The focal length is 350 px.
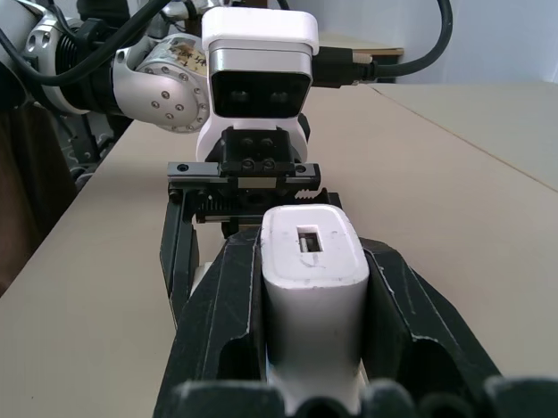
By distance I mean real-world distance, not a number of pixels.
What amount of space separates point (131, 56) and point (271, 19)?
0.143m

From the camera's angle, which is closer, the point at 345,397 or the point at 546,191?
the point at 345,397

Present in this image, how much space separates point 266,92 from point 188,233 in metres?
0.068

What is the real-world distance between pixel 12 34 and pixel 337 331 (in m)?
0.279

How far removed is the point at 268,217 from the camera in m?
0.089

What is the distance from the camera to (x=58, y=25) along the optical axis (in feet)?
0.744

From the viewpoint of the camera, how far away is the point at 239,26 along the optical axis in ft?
0.413

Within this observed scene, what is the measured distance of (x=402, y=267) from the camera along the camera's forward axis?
2.88 inches

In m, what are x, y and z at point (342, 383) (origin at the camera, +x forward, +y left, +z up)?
(0.080, -0.015, -0.040)

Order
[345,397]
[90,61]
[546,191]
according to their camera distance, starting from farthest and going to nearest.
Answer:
[546,191], [90,61], [345,397]

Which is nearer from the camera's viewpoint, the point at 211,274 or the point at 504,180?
the point at 211,274

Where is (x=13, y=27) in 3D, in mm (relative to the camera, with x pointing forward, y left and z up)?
(227, 173, 119)

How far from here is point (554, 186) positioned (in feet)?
1.035

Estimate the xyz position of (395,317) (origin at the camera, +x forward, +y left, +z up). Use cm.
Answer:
(6.2, -2.1, -1.9)

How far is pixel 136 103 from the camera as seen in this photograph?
0.240 meters

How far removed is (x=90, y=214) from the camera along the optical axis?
0.884ft

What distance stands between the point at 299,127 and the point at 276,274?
12.8 cm

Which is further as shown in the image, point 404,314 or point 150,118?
point 150,118

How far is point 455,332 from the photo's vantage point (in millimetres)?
60

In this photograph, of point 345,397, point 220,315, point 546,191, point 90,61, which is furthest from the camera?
point 546,191

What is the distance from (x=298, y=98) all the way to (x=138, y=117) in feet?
0.488

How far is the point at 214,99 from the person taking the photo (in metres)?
0.150

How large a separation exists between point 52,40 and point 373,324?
0.261m
